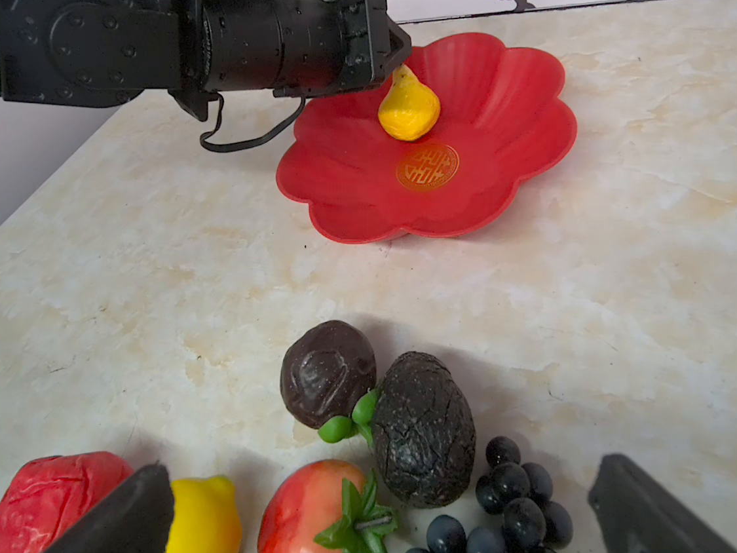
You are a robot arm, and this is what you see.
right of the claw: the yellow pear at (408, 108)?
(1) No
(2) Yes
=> 2
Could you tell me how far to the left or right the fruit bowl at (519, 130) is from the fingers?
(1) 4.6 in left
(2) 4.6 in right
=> 2
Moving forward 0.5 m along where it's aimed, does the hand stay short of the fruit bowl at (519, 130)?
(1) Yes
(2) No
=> 2
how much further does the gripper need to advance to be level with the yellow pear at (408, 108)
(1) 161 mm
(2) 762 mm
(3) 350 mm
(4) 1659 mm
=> 3
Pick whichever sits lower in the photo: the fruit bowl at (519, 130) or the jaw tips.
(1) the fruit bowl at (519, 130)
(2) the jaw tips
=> 2
